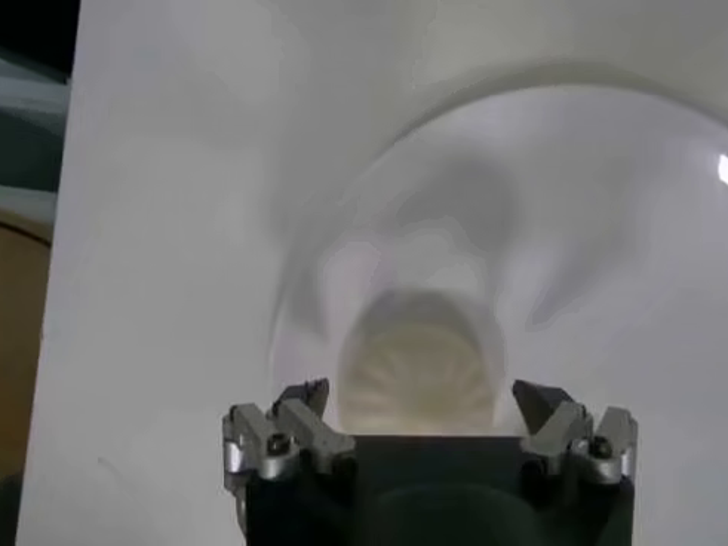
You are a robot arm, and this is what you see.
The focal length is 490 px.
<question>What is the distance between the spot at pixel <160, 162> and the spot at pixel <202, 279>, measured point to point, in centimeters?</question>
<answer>Around 6.7 centimeters.</answer>
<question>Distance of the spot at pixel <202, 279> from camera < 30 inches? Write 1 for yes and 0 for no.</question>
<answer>1</answer>
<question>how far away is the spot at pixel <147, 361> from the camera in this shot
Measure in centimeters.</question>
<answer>Around 27.0 centimeters.</answer>
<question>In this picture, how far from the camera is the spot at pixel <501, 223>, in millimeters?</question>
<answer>Around 253 millimeters.</answer>
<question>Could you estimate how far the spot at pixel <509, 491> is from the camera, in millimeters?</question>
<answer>Around 132 millimeters.</answer>
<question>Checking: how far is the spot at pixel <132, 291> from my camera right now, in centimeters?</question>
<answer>Around 27.0 centimeters.</answer>
